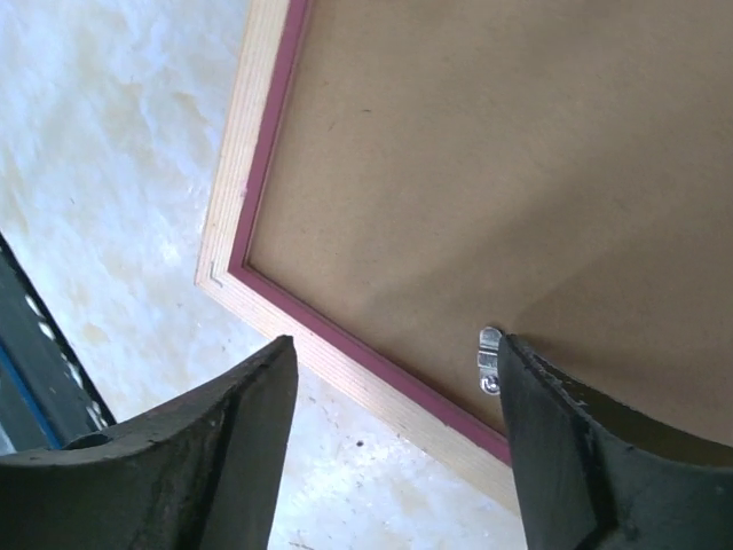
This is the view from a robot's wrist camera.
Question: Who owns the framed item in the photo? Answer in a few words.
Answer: Can't tell from the photo.

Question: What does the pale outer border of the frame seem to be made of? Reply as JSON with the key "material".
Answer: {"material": "wood"}

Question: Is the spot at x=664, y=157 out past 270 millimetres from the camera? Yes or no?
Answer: No.

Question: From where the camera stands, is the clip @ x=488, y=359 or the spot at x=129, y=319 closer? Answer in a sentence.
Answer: Looking at the clip @ x=488, y=359 and the spot at x=129, y=319, what sits nearer the lens is the clip @ x=488, y=359.

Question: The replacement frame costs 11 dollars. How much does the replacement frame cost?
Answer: The replacement frame costs 11 dollars.

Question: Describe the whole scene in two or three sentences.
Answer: A brown panel in a pale frame with a dark red inner edge lies on a light, mottled surface, with one corner of it in view. A small shiny metal piece sits on the panel, partly hidden by one of the two dark gripper fingers at the bottom of the photo. At the left edge is part of a dark object with a blue line along it.

